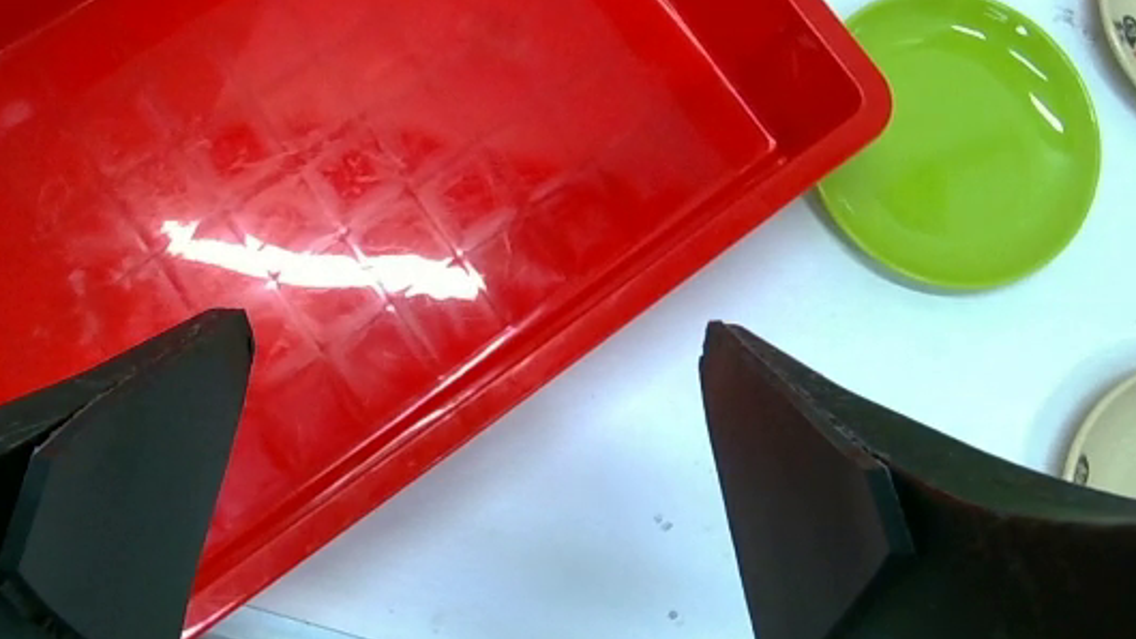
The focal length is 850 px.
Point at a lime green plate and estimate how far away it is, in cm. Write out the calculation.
Pixel: (972, 189)
Edges: (941, 287), (989, 1)
Size in pixels = sqrt((989 - 941)^2 + (287 - 1)^2) = 290 px
Actual size ≈ 14.8 cm
Depth = focal length * actual size / size in pixels = 850 * 14.8 / 290 = 43.4 cm
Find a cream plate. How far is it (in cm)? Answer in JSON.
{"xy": [1130, 449], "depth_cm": 40.2}
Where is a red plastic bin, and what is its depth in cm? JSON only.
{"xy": [386, 39], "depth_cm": 40.6}
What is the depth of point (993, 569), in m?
0.060
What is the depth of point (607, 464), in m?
0.386
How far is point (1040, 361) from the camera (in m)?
0.406
